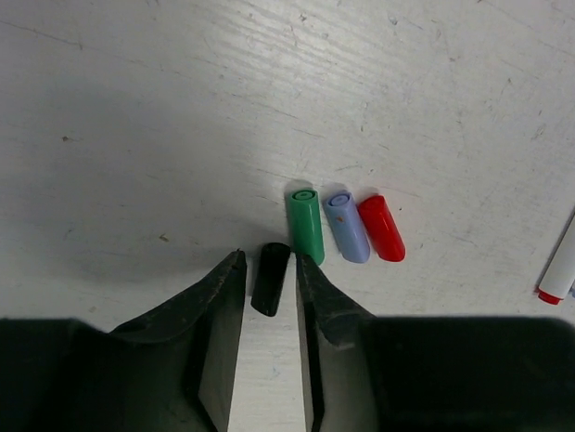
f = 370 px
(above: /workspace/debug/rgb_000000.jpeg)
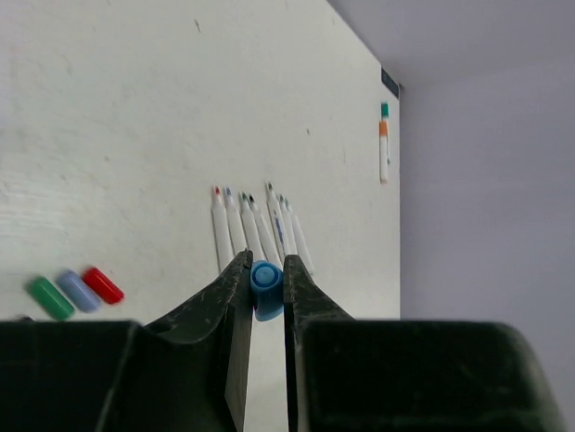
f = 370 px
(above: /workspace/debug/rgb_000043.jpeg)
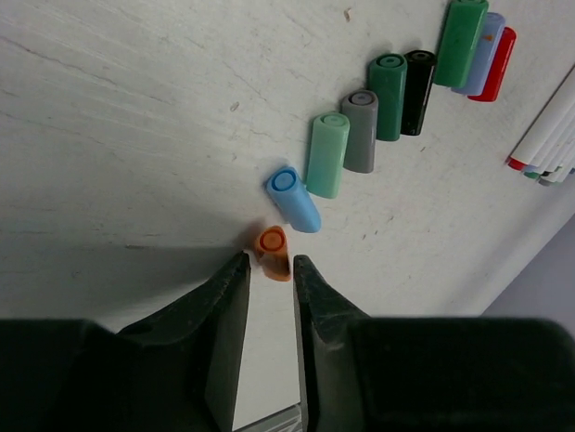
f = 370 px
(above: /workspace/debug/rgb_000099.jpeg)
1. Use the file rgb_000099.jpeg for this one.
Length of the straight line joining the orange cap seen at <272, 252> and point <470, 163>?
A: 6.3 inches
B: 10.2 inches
A
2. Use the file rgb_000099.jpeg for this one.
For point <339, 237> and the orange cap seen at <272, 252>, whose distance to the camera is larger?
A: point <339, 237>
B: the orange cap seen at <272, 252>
A
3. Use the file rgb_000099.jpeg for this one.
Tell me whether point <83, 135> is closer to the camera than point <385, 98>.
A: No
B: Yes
B
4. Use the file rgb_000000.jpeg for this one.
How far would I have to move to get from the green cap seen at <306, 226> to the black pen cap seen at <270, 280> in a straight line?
1.1 inches
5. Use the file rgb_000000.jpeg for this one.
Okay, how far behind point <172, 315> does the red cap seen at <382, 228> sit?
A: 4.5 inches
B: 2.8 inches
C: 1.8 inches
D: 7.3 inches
B
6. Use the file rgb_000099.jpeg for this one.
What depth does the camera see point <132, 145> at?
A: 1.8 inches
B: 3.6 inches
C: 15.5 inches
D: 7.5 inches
B
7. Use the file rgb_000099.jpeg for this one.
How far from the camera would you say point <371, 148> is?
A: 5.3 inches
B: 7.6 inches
A
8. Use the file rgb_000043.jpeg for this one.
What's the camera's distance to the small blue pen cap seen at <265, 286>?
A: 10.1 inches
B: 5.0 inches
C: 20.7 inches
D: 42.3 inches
B
